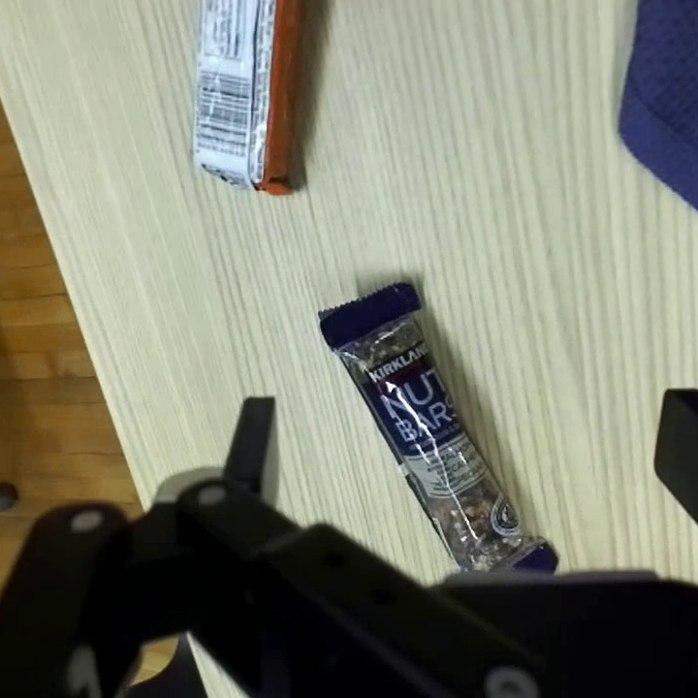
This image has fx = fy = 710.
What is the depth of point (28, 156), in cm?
38.5
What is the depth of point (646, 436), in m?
0.305
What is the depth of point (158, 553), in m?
0.112
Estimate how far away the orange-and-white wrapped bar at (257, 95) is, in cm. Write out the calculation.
Actual span ~ 4.4 cm
Edges: (195, 91), (298, 98)
Span in pixels = sqrt((298 - 195)**2 + (98 - 91)**2) = 103 px
Depth = focal length * actual span / span in pixels = 710 * 4.4 / 103 = 30.3 cm
